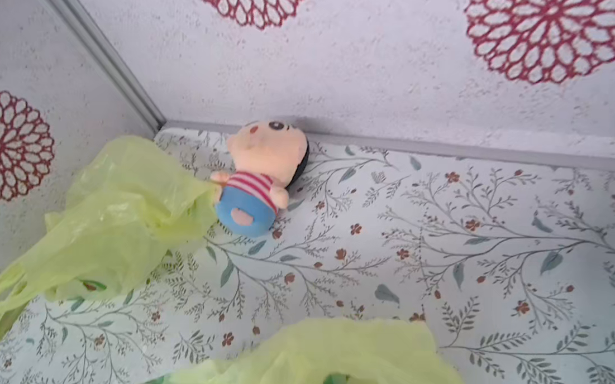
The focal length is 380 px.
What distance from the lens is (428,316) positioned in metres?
0.41

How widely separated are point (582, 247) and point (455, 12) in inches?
11.10

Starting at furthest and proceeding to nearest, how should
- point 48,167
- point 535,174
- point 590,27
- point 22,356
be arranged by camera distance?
1. point 48,167
2. point 22,356
3. point 535,174
4. point 590,27

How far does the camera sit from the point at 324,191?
568 mm

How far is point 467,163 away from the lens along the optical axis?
511mm

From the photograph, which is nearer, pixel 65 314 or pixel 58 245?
pixel 58 245

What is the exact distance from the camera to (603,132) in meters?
0.46

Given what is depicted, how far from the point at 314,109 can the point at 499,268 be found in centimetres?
37.4

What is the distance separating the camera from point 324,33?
1.736 ft

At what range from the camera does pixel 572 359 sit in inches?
13.41

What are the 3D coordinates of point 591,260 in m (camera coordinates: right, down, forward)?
(0.304, 0.069, 0.387)

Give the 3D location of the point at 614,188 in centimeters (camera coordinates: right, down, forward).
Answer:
(35.7, -0.3, 42.5)

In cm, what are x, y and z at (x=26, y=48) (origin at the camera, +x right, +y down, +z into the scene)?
(-47.2, -22.3, 66.0)

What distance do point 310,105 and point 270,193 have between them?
0.20 m

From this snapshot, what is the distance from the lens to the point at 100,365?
1.689ft

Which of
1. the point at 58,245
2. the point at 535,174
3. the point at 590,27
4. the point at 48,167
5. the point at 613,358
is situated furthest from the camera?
the point at 48,167

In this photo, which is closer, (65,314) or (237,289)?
(237,289)

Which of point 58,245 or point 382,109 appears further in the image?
point 382,109

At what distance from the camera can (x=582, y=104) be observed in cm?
44.8

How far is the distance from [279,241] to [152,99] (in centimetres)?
48.2

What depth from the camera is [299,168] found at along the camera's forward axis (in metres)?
0.57

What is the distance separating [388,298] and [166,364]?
298mm

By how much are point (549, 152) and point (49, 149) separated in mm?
826
